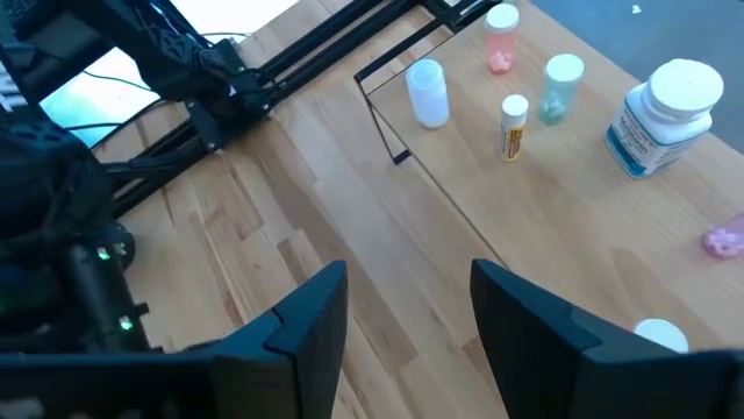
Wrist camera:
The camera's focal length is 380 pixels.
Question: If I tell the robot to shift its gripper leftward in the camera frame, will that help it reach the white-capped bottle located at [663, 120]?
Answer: no

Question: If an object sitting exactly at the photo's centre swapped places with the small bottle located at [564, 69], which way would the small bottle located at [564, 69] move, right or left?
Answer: left

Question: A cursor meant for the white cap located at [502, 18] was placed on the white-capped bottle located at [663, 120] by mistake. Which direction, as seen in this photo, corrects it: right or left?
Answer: left

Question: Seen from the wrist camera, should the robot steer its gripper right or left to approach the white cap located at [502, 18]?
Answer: right

